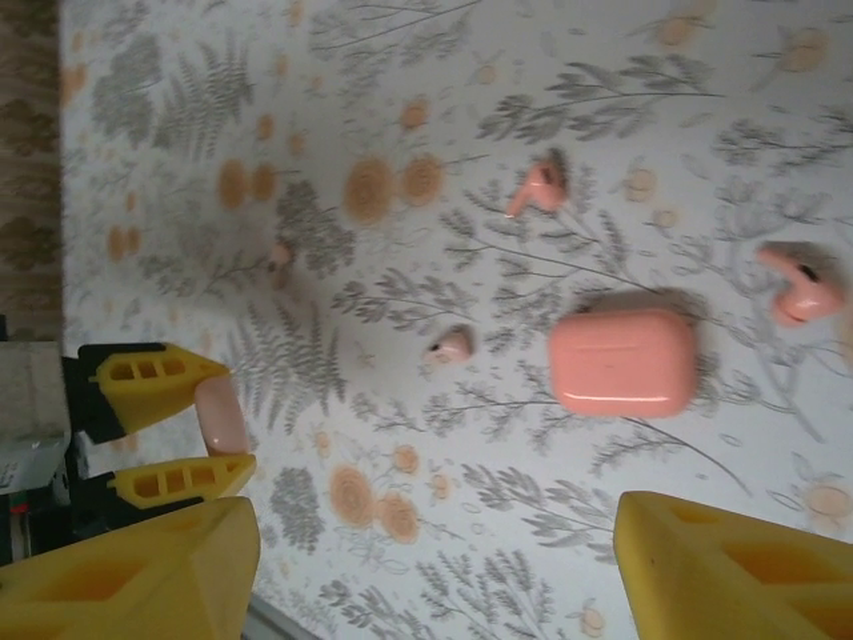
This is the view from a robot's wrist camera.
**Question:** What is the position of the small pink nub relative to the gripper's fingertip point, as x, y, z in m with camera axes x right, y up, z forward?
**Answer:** (0.010, 0.021, 0.180)

